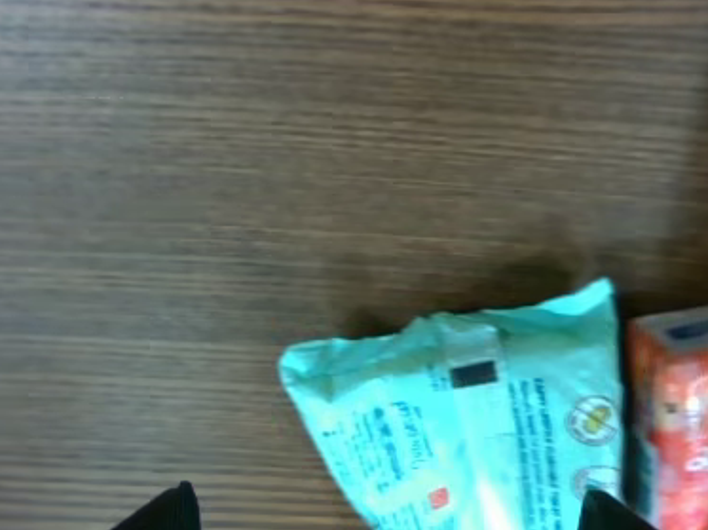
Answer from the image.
**To slip past the pale green pouch without contact, should the gripper travel along the left or right part of the frame?**
left

**If the camera panned right, would the pale green pouch's distance from the centre of the view grow?**
no

